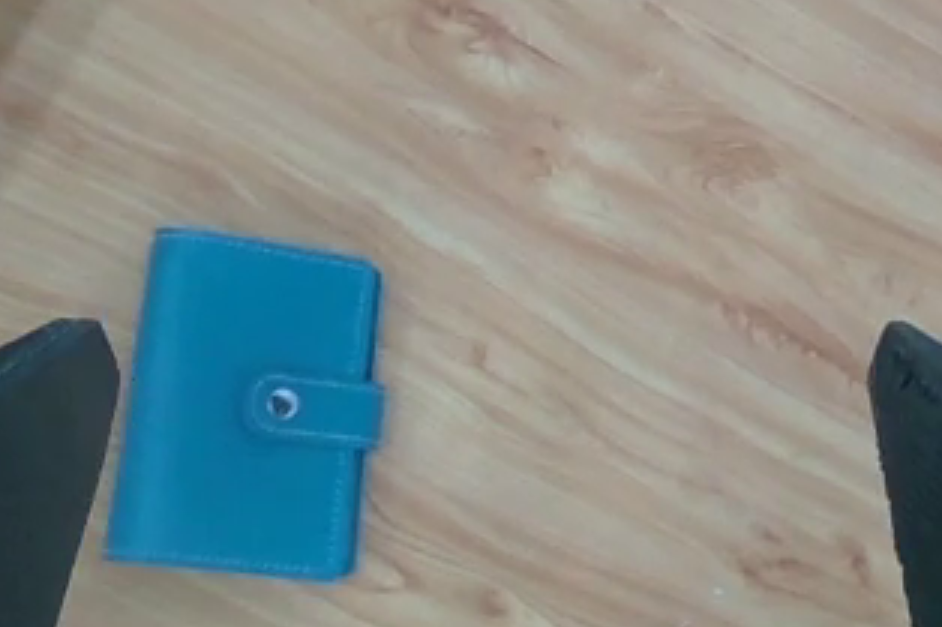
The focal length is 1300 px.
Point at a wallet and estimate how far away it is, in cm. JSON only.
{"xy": [253, 412], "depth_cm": 40.1}
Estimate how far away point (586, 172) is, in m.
0.486
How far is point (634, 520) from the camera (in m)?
0.453
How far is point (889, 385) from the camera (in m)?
0.140
